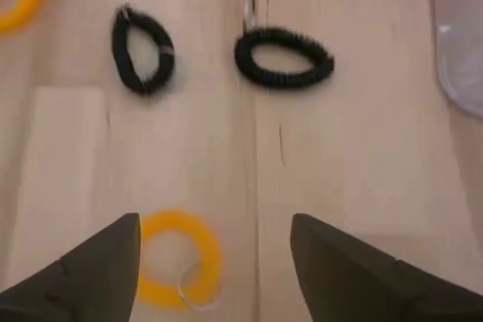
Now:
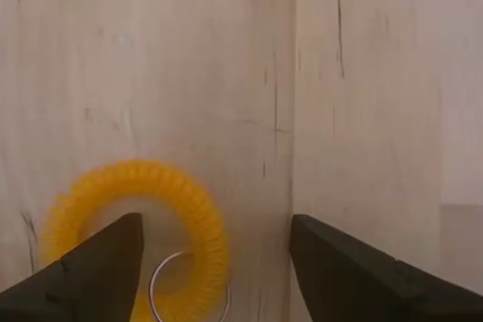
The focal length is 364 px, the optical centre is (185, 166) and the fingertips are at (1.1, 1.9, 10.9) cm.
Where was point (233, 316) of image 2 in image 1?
[225, 297]
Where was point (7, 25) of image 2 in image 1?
[103, 142]
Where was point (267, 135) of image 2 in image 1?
[242, 200]
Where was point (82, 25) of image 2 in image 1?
[141, 140]
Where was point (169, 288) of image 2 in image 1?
[187, 283]
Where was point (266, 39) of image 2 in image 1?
[240, 148]
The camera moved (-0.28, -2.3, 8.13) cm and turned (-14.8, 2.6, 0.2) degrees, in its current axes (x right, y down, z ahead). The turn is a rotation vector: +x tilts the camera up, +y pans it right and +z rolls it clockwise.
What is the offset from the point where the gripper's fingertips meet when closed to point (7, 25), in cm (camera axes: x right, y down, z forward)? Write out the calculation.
In image 1: (103, 142)
Lens distortion: small
Without the rotation = (103, 142) rotated by (14.8, -2.6, -0.2) degrees = (80, 43)
Parallax in x = 80 − 7 = 73 px
Pixels from centre = 80 − 185 = -105 px
Depth = (focal length × move right − pixels from centre × move ahead) / parallax = (364 × (-0.28) − (-105) × 8.13) / 73 = (-101.92 − (-853.65)) / 73 = 751.73 / 73 = 10.3 cm
Right of the camera = (x − centre x) × depth / focal length = (7 − 185) × 10.3 / 364 = -5.0 cm
Down from the camera = (y − centre y) × depth / focal length = (25 − 166) × 10.3 / 364 = -4.0 cm
Offset = (right, down, depth) − fingertips = (-5.0, -4.0, 10.3) − (1.1, 1.9, 10.9) = (-6.1, -5.9, -0.6) cm
If I closed now, would that point be between the fingertips? no
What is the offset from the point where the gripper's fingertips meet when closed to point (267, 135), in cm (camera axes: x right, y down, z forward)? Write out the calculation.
In image 1: (242, 200)
Lens distortion: small
Without the rotation = (242, 200) rotated by (14.8, -2.6, -0.2) degrees = (226, 105)
Parallax in x = 226 − 267 = -41 px
Pixels from centre = 226 − 185 = 41 px
Depth = (focal length × move right − pixels from centre × move ahead) / parallax = (364 × (-0.28) − 41 × 8.13) / (-41) = (-101.92 − 333.33) / (-41) = -435.25 / (-41) = 10.6 cm
Right of the camera = (x − centre x) × depth / focal length = (267 − 185) × 10.6 / 364 = 2.4 cm
Down from the camera = (y − centre y) × depth / focal length = (135 − 166) × 10.6 / 364 = -0.9 cm
Offset = (right, down, depth) − fingertips = (2.4, -0.9, 10.6) − (1.1, 1.9, 10.9) = (1.3, -2.8, -0.3) cm
If I closed now, would that point be between the fingertips? no
